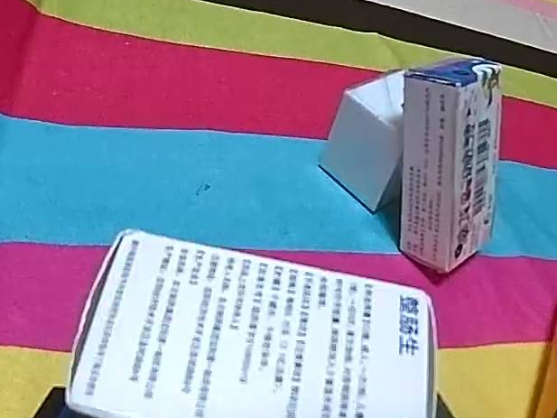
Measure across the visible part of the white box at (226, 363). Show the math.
Actual size ≈ 6.5 cm
Edges: (77, 332), (436, 407)
Size in the image = √((436 - 77)² + (407 - 332)²) = 367 px
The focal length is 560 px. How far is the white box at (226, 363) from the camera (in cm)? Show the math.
Distance from the camera = focal length · actual size / size in the image = 560 · 6.5 / 367 = 9.9 cm
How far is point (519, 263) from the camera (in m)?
0.213
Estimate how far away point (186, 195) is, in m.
0.201
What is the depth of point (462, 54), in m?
0.318
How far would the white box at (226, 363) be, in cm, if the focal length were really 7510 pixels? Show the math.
Distance from the camera = focal length · actual size / size in the image = 7510 · 6.5 / 367 = 133.0 cm
